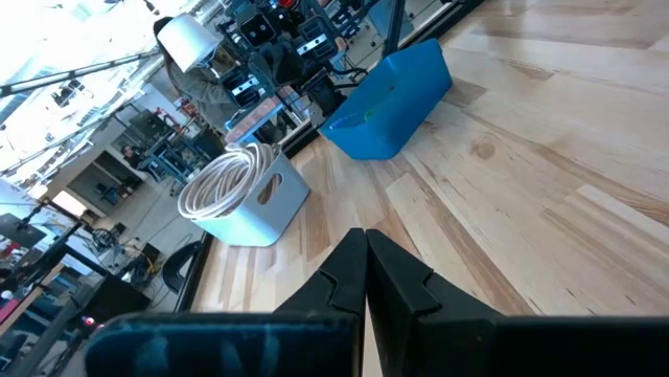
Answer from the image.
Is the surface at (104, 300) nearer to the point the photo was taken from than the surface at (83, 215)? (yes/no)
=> yes
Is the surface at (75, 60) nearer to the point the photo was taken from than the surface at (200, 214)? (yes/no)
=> no
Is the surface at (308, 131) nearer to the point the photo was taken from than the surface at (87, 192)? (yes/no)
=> yes
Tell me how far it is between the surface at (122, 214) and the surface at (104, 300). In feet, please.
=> 6.0 ft
